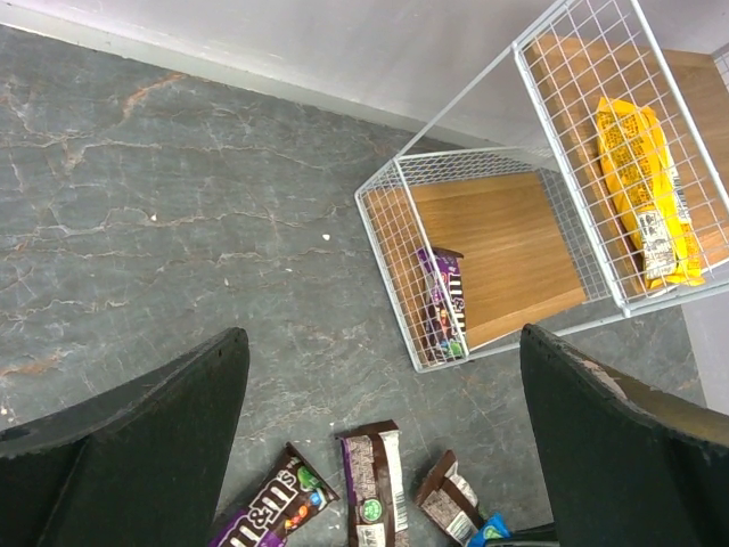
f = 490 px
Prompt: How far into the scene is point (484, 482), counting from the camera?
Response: Point (484, 482) sits 0.500 m from the camera.

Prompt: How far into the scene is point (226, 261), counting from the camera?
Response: Point (226, 261) sits 0.439 m from the camera.

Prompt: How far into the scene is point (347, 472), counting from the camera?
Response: Point (347, 472) sits 0.424 m from the camera.

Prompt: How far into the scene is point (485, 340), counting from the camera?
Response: Point (485, 340) sits 0.544 m from the camera.

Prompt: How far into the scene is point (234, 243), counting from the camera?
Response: Point (234, 243) sits 0.447 m from the camera.

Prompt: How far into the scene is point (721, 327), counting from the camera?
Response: Point (721, 327) sits 0.762 m from the camera.

